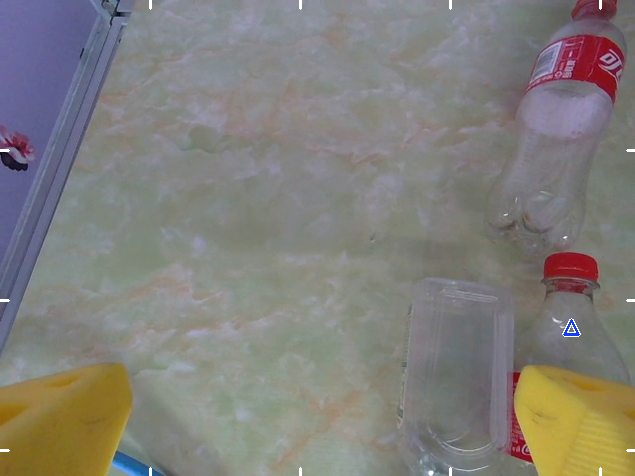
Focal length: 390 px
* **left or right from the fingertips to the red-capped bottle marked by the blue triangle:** right
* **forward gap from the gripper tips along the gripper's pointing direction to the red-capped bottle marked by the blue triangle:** 110 millimetres
